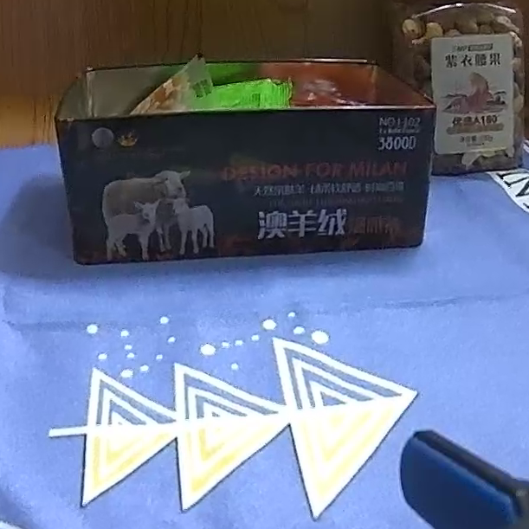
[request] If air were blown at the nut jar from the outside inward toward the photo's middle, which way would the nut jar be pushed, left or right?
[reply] Left
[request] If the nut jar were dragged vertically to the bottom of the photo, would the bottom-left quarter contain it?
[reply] No
